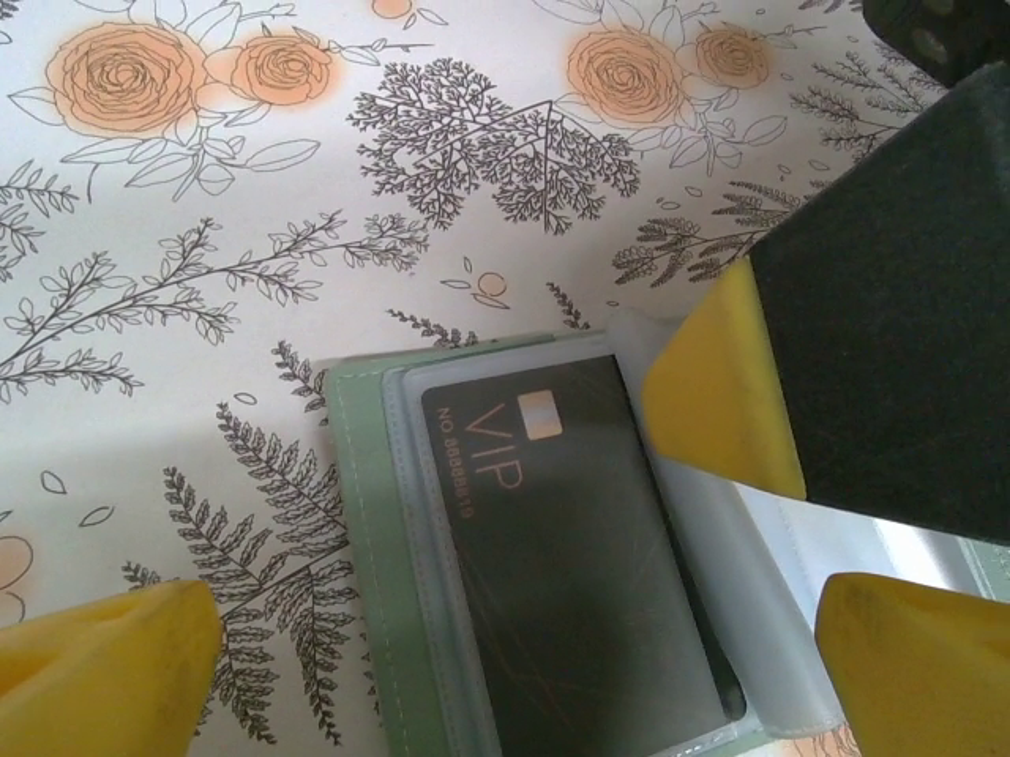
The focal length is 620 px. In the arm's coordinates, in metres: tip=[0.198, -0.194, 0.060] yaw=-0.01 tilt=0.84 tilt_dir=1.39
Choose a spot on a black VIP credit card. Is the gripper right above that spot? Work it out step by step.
Black VIP credit card: at (594, 663)
Going straight down, the gripper lands at: (487, 608)
Offset right in the picture ≈ 0.023 m
Offset up in the picture ≈ -0.012 m
Picture right, in the arm's axes = (cos(yaw), sin(yaw)) = (cos(-0.01), sin(-0.01)) = (1.000, -0.010)
Picture up, in the arm's axes = (-sin(yaw), cos(yaw)) = (0.010, 1.000)
Move = offset right × picture right + offset up × picture up = 0.023 × (1.000, -0.010) + (-0.012) × (0.010, 1.000) = (0.023, -0.012) m
Goal = tip + move = (0.198, -0.194) + (0.023, -0.012) = (0.221, -0.206) m
Distance to move = √(0.023² + (-0.012)²) = 0.026 m
Lined up (within 0.02 m)? 0.026 ≥ 0.02, so no
